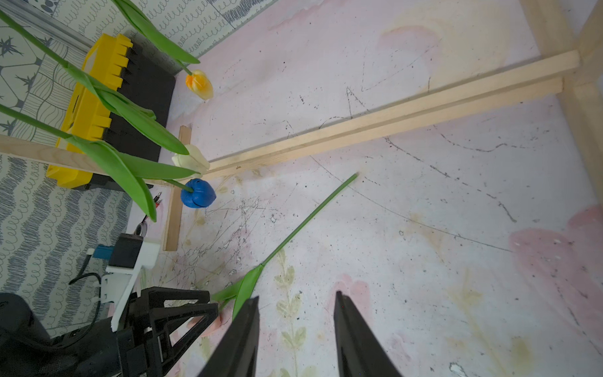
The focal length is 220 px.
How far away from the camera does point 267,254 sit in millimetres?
335

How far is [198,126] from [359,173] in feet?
1.38

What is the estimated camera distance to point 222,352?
0.214ft

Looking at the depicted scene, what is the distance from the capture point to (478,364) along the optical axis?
0.20m

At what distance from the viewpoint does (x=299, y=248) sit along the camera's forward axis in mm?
308

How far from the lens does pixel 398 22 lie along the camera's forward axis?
301 mm

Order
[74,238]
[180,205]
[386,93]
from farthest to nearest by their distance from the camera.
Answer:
[74,238] > [180,205] > [386,93]

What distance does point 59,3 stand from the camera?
510 mm

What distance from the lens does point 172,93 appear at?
0.65 metres

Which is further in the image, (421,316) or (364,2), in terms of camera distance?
(364,2)

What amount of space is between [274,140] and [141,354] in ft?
1.00

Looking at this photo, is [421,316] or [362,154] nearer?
[421,316]

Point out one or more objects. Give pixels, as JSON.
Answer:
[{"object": "cream tulip", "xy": [191, 159]}, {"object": "yellow tulip", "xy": [199, 84]}, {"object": "blue tulip", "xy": [198, 193]}]

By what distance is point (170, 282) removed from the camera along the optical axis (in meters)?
0.45

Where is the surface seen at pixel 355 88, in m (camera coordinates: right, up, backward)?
(0.076, 0.133, -0.316)

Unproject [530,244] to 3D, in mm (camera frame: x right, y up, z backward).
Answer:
(190, -43, -193)

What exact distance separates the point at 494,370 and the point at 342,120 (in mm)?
276

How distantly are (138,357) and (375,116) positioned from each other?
344 mm
